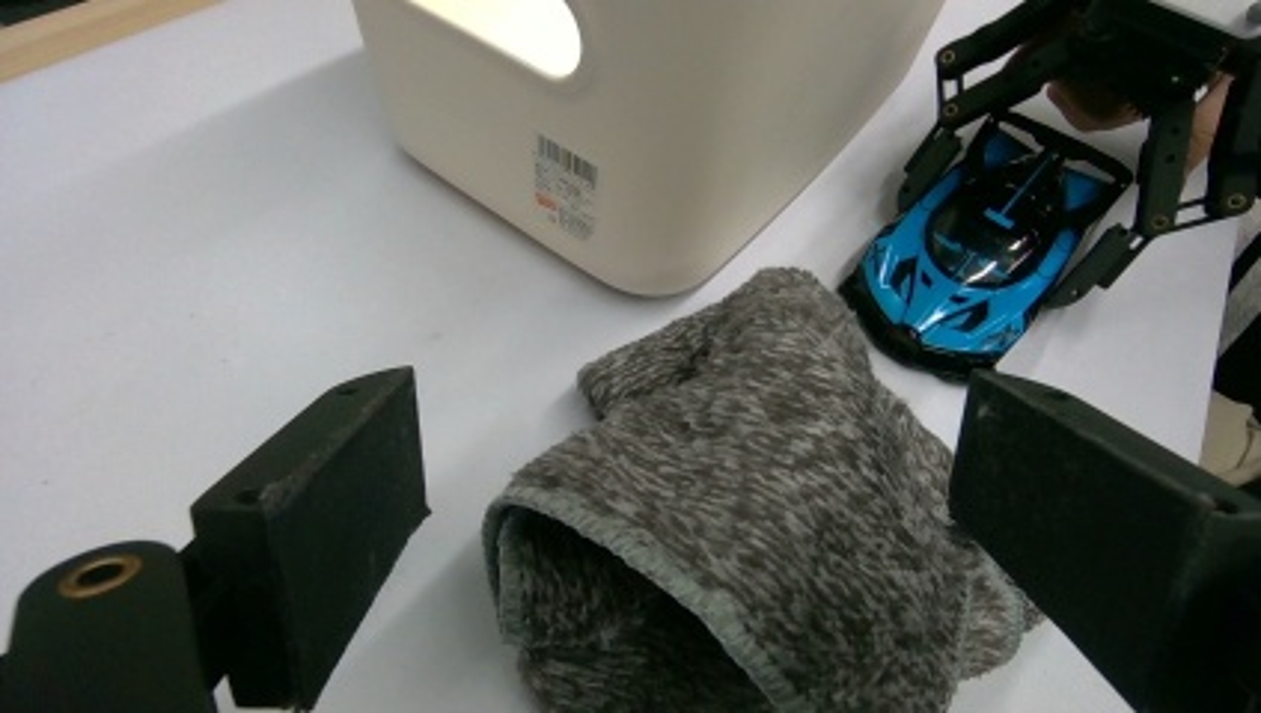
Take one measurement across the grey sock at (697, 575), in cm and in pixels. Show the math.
Physical size ≈ 13.3 cm
Edges: (520, 676), (937, 440)
Size in pixels = √((937 − 520)² + (676 − 440)²) = 479 px
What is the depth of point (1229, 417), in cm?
39.4
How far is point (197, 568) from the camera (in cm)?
6.3
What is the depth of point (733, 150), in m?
0.200
